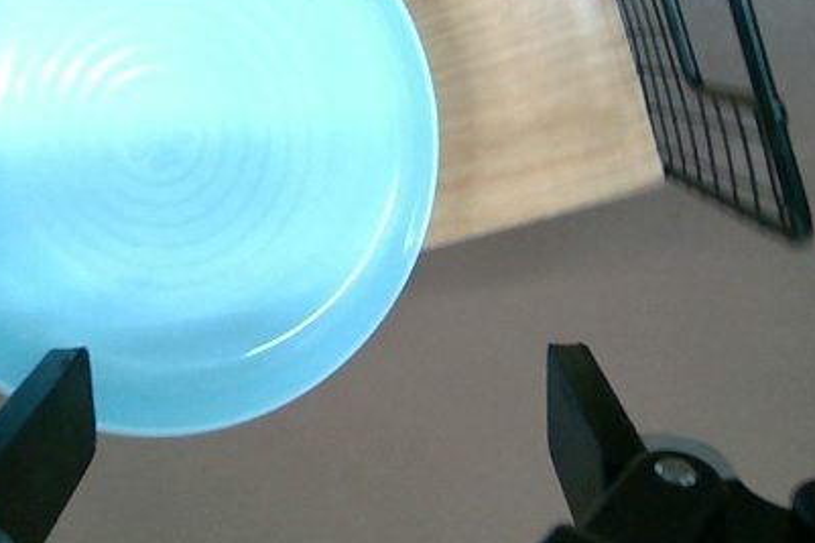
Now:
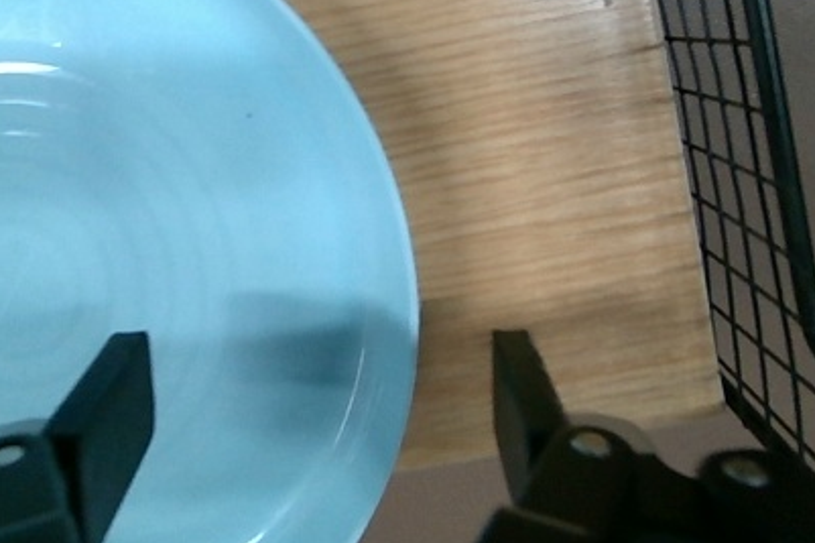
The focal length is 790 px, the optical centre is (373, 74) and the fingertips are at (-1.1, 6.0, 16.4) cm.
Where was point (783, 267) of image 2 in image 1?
[675, 49]
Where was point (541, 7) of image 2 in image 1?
out of view
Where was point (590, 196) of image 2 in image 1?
[552, 34]
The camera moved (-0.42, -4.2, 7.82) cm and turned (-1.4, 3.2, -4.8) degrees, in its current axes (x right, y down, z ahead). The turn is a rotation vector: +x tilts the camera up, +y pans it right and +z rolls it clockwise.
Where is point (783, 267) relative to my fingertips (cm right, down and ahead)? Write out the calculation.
Same point in image 1: (675, 49)
Lens distortion: small
Corrected for the turn = (675, 49) rotated by (1.4, -3.2, 4.8) degrees = (627, 53)
Parallax in y = 53 − 267 = -214 px
Pixels from centre = 53 − 74 = -21 px
Depth = (focal length × move down − pixels from centre × move ahead) / parallax = (790 × (-4.2) − (-21) × 7.82) / (-214) = (-3318 − (-164.22)) / (-214) = -3153.78 / (-214) = 14.7 cm
Right of the camera = (x − centre x) × depth / focal length = (783 − 373) × 14.7 / 790 = 7.6 cm
Down from the camera = (y − centre y) × depth / focal length = (267 − 74) × 14.7 / 790 = 3.6 cm
From the fingertips = (right, down, depth) − fingertips = (7.6, 3.6, 14.7) − (-1.1, 6.0, 16.4) = (8.7, -2.4, -1.7) cm
Between the fingers? no
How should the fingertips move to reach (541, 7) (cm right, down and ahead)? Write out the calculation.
Same point in image 1: out of view, so can't triangulate
Depth by eye ≈ 17.3 cm
Right of the camera = (x − centre x) × depth / focal length = (541 − 373) × 17.3 / 790 = 3.7 cm
Down from the camera = (y − centre y) × depth / focal length = (7 − 74) × 17.3 / 790 = -1.5 cm
From the fingertips = (right, down, depth) − fingertips = (3.7, -1.5, 17.3) − (-1.1, 6.0, 16.4) = (4.8, -7.5, 0.9) cm
Between the fingers? no
